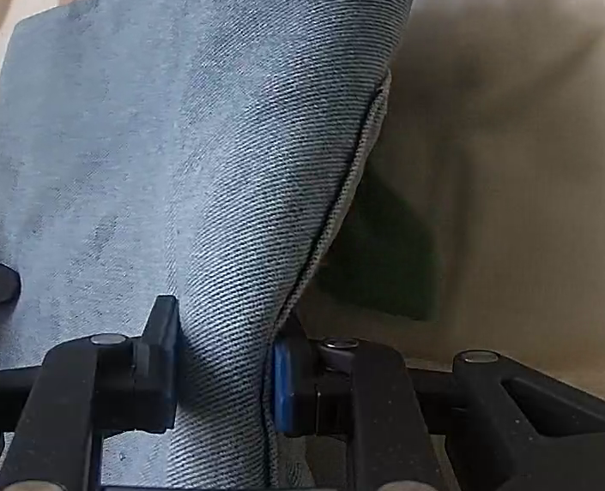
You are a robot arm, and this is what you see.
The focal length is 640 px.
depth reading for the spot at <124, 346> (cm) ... 10.5
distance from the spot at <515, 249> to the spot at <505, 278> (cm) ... 0.9
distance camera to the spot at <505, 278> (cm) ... 19.4
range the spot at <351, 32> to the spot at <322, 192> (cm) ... 3.2
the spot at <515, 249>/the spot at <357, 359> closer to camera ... spot at <357, 359>
